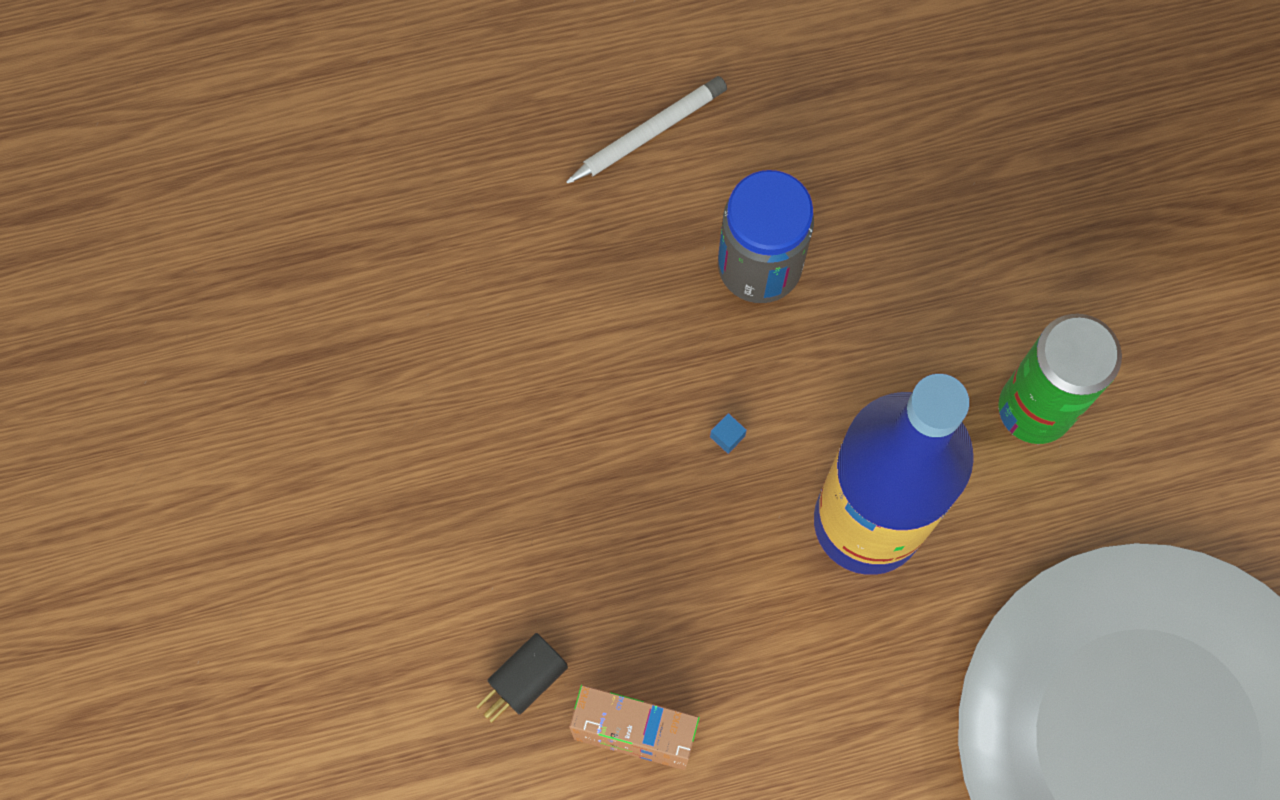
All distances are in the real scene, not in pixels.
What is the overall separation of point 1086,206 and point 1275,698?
14.41 inches

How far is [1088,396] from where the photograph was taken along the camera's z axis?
1.122 meters

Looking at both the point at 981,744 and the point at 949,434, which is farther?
the point at 981,744

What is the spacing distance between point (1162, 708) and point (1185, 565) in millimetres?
96

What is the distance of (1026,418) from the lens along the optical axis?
119.5 centimetres

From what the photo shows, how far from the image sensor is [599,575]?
47.86 inches

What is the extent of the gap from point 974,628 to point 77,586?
1.992 ft

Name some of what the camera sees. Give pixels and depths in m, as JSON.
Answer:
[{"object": "jar", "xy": [765, 236], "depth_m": 1.166}, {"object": "bottle", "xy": [895, 476], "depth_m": 1.011}]

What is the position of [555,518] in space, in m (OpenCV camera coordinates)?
(-0.058, 0.081, 1.226)

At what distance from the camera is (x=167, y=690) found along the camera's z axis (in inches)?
47.02

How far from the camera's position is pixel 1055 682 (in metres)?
1.192

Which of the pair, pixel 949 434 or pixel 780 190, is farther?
pixel 780 190

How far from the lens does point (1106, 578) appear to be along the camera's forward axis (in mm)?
1199

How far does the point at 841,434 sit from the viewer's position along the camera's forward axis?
1.242m

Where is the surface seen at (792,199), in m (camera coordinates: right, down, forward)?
(0.100, -0.131, 1.173)

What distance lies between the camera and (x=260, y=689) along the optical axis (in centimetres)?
119.5

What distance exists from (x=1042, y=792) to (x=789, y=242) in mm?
396

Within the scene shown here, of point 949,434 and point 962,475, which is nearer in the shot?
point 949,434
